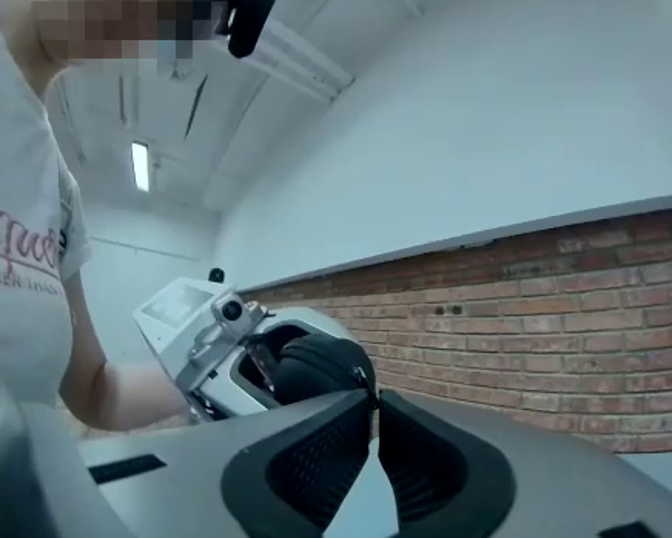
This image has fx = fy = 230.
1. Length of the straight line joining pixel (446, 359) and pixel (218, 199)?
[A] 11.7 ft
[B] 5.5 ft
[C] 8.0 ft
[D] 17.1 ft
A
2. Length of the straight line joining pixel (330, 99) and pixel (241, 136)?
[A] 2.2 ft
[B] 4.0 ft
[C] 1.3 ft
B
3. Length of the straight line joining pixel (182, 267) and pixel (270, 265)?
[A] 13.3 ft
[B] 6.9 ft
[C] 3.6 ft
B
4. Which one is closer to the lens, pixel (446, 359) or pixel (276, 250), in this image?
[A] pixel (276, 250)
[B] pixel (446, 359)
B
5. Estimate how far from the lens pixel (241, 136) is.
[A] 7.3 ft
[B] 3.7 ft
A
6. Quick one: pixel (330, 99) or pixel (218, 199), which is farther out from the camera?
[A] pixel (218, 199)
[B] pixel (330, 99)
A
